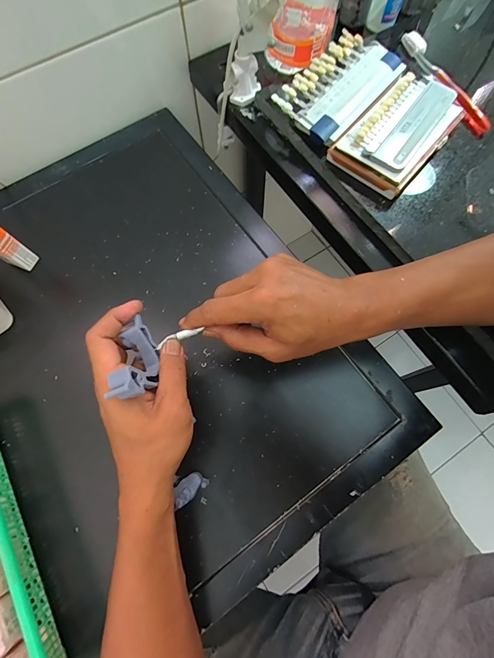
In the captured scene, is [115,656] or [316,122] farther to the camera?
[316,122]

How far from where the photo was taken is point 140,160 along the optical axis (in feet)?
1.55

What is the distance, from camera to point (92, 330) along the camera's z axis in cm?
26.5

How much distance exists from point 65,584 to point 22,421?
17.8cm

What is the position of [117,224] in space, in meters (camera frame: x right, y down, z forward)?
(-0.179, -0.145, 0.438)

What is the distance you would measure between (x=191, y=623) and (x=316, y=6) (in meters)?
0.70

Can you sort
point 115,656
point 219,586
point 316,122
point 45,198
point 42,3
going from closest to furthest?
point 115,656 → point 219,586 → point 316,122 → point 45,198 → point 42,3

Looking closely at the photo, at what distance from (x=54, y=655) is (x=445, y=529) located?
0.47 meters

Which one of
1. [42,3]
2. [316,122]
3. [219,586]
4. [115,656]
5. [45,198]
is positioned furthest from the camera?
[42,3]

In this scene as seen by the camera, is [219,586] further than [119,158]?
No

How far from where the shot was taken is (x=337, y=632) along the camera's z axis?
396 millimetres

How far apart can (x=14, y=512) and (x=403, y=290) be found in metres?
0.43

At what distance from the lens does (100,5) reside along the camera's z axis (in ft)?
1.75

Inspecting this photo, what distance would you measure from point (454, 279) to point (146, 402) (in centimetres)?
27.7

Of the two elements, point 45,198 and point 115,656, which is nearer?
point 115,656

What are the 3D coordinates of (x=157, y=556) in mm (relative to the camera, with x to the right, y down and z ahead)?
(-71, 180, 251)

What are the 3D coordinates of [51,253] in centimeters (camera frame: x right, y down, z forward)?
(-26.0, -10.1, 42.1)

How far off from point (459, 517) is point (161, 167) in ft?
4.04

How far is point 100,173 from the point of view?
0.46m

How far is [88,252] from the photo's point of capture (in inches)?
16.77

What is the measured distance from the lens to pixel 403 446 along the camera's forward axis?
1.149ft

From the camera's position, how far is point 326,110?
385 millimetres

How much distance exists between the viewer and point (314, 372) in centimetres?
38.2
